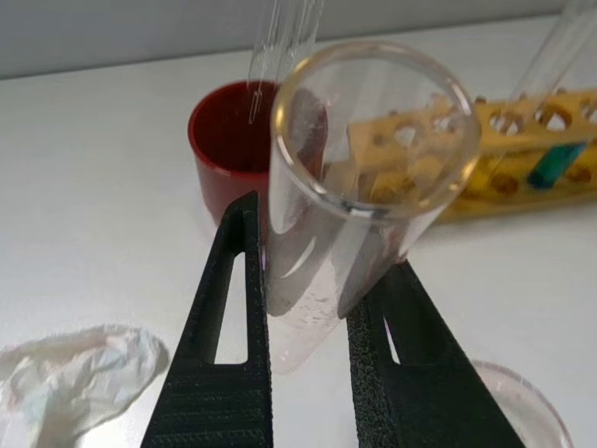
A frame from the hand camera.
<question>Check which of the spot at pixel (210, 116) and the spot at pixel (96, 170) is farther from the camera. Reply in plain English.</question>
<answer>In terms of distance to the camera, between the spot at pixel (210, 116) and the spot at pixel (96, 170) the larger belongs to the spot at pixel (96, 170).</answer>
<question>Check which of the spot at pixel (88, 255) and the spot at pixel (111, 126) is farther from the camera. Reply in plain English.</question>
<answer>In terms of distance to the camera, between the spot at pixel (88, 255) and the spot at pixel (111, 126) the larger belongs to the spot at pixel (111, 126).</answer>
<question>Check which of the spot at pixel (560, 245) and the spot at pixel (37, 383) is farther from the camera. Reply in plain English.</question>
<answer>In terms of distance to the camera, between the spot at pixel (560, 245) and the spot at pixel (37, 383) the larger belongs to the spot at pixel (560, 245).</answer>
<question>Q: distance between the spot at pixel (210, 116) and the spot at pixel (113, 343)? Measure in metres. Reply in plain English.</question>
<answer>From the spot at pixel (210, 116) to the spot at pixel (113, 343) it is 0.162 m.</answer>
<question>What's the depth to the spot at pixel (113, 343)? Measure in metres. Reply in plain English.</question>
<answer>Relative to the camera, the spot at pixel (113, 343) sits at a depth of 0.321 m.</answer>
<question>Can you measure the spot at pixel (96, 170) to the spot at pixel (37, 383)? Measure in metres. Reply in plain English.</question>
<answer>From the spot at pixel (96, 170) to the spot at pixel (37, 383) it is 0.175 m.</answer>
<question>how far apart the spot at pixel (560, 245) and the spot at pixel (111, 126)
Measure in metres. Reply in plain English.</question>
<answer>The straight-line distance between the spot at pixel (560, 245) and the spot at pixel (111, 126) is 0.367 m.</answer>
